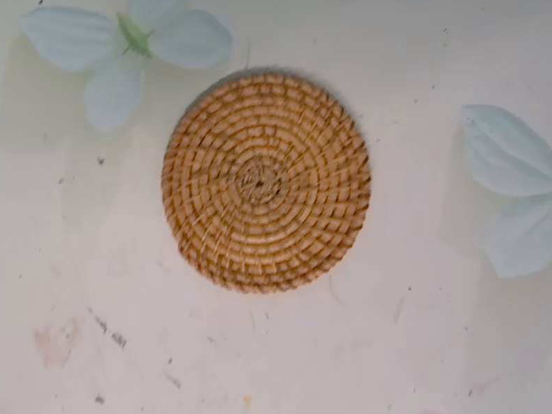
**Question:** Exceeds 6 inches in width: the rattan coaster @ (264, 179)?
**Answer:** No.

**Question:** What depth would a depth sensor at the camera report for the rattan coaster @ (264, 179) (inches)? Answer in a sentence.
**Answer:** The estimated depth of the rattan coaster @ (264, 179) from the camera is 9.9 inches.

